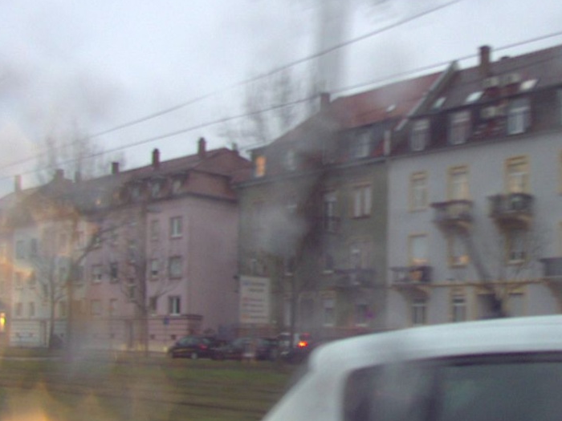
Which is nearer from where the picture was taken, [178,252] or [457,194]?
[457,194]

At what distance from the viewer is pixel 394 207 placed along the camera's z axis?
4838 cm

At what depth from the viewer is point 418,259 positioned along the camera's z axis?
46818 mm

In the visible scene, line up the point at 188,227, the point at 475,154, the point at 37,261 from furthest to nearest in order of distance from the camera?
the point at 37,261 → the point at 188,227 → the point at 475,154

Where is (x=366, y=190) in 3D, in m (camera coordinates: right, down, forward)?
(5.45, -1.18, 50.45)

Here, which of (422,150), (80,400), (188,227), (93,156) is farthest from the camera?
(188,227)

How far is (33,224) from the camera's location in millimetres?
81830

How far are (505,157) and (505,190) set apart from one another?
5.64 ft

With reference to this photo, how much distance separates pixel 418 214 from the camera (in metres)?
46.9

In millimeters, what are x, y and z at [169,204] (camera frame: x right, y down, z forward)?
(-8755, -363, 66209)

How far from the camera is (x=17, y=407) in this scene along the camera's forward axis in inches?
542

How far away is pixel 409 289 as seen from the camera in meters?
46.6

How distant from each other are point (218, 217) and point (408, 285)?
23.9m

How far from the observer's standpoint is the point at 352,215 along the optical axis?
5090 centimetres

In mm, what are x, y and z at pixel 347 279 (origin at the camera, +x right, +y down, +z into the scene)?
(4283, 4242, 50391)

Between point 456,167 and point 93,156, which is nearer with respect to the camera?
point 93,156

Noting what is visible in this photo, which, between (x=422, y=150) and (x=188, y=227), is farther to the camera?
(x=188, y=227)

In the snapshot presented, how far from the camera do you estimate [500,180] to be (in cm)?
4295

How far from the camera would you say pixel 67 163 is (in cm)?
3472

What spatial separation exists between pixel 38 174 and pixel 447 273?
74.0 feet

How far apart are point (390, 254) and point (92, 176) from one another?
67.5 feet

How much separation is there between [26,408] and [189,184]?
5144 centimetres

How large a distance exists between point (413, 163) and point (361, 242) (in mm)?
6020
